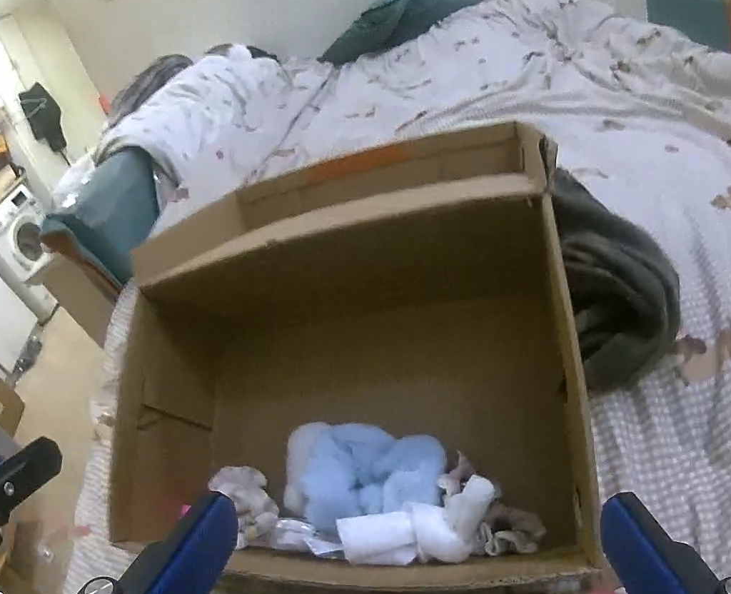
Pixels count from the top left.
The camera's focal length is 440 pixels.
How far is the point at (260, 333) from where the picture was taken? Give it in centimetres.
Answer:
roughly 36.6 cm
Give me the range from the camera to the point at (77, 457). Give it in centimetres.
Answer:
roughly 124.9 cm
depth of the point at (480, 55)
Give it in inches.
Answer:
roughly 39.2 in
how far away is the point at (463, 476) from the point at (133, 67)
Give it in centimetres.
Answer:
roughly 191.5 cm
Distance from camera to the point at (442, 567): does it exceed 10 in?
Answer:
no
